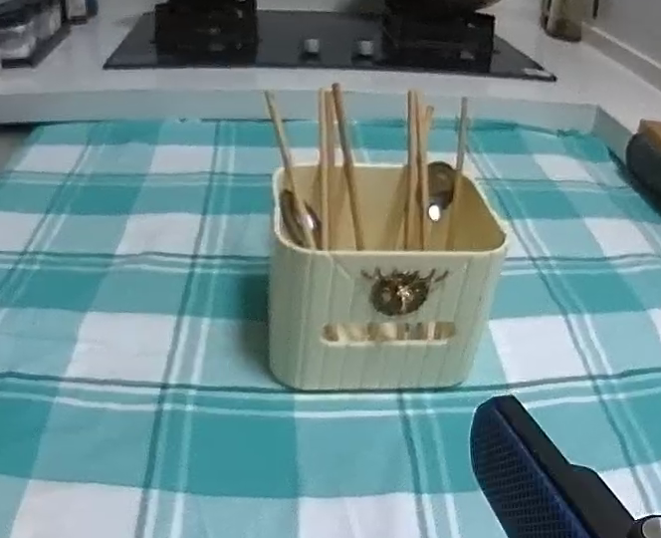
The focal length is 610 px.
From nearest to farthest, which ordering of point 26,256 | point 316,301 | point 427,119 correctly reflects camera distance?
point 316,301
point 427,119
point 26,256

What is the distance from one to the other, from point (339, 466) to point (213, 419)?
0.310 ft

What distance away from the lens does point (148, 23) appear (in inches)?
43.39

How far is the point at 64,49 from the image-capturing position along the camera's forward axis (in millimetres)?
964

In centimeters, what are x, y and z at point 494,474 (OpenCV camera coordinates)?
(3.2, 3.8, 10.8)

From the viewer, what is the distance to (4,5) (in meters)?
0.866

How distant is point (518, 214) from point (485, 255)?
0.324m

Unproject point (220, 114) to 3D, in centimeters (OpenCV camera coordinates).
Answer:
(-15.1, -21.7, 83.2)

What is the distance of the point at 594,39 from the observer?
121.5cm

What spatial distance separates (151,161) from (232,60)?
27.7cm

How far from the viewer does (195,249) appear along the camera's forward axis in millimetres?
583

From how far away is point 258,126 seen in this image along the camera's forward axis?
835mm

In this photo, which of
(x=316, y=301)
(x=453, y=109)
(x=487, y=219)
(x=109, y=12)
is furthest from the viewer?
(x=109, y=12)

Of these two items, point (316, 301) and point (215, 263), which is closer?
point (316, 301)

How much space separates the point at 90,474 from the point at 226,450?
0.092 metres

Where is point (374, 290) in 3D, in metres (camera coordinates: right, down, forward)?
(0.029, 0.014, 0.397)

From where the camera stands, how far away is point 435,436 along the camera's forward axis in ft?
1.381

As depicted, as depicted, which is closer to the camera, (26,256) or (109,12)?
(26,256)

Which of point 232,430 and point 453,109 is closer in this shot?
point 232,430

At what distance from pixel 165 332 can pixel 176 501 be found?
16.3cm

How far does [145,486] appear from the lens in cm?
36.3

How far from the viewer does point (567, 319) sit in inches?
21.19

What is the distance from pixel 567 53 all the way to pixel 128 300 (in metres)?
1.045
